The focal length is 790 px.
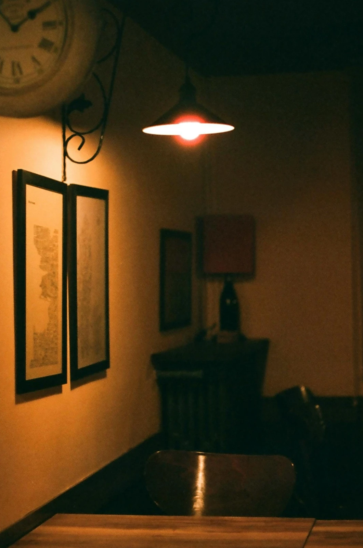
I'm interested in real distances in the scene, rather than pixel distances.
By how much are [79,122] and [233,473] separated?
5.46ft

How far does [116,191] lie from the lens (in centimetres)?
386

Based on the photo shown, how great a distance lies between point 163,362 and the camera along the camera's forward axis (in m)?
4.26

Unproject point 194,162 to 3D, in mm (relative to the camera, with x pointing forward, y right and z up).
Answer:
(5287, 87, 749)

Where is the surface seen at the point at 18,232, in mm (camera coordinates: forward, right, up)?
(2731, -562, 145)

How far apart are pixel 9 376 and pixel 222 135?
10.7 feet

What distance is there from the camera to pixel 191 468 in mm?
2491

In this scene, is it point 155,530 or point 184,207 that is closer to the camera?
point 155,530

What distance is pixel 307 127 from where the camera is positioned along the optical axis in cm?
545

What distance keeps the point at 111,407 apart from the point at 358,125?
2759 millimetres

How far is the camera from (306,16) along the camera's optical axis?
168 inches

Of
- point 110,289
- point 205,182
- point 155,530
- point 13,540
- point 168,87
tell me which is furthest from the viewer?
point 205,182

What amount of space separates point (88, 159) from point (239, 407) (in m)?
1.85

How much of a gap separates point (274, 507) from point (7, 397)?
0.96 meters

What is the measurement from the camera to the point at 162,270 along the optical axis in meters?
4.51

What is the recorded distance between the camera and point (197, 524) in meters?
2.20

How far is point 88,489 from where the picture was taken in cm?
335

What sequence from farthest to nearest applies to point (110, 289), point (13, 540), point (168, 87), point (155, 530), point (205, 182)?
point (205, 182)
point (168, 87)
point (110, 289)
point (13, 540)
point (155, 530)

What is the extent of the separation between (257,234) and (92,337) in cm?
237

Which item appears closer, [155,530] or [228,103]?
[155,530]

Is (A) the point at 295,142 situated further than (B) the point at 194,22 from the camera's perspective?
Yes

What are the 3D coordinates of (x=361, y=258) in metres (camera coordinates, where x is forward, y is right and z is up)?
(5.31, 1.21, 0.10)

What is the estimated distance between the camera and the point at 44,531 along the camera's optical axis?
220 centimetres
